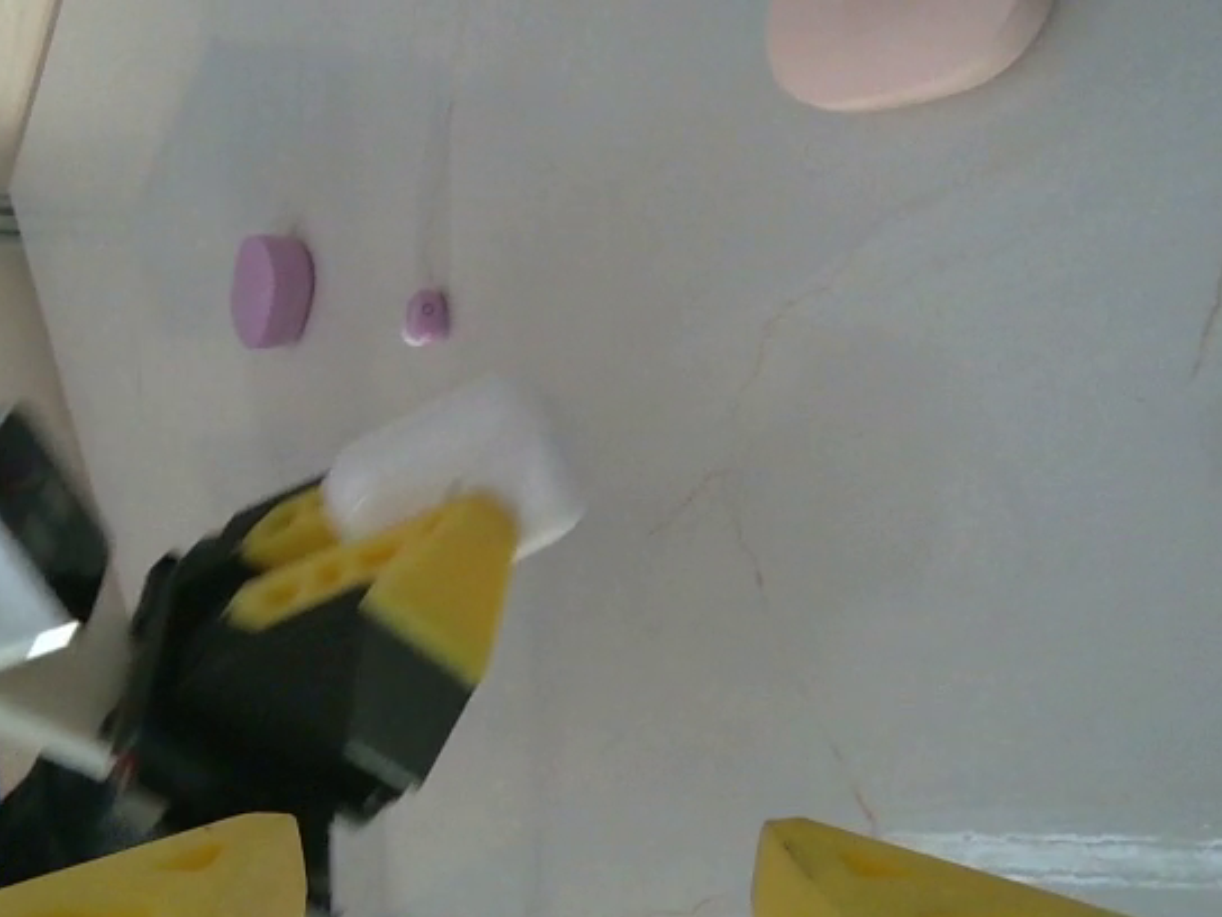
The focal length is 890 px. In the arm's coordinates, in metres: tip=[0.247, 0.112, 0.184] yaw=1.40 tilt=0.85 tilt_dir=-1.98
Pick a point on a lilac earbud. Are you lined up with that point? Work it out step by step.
Lilac earbud: pixel (275, 279)
Going straight down, the gripper lands at: (1078, 547)
Offset right in the picture ≈ -0.346 m
Offset up in the picture ≈ 0.059 m
Picture right, in the arm's axes = (cos(yaw), sin(yaw)) = (cos(1.40), sin(1.40)) = (0.170, 0.985)
Picture up, in the arm's axes = (-sin(yaw), cos(yaw)) = (-0.985, 0.170)
Move = offset right × picture right + offset up × picture up = -0.346 × (0.170, 0.985) + 0.059 × (-0.985, 0.170) = (-0.117, -0.331) m
Goal = tip + move = (0.247, 0.112) + (-0.117, -0.331) = (0.130, -0.219) m
Distance to move = √((-0.117)² + (-0.331)²) = 0.351 m
Lined up (within 0.02 m)? 0.351 ≥ 0.02, so no
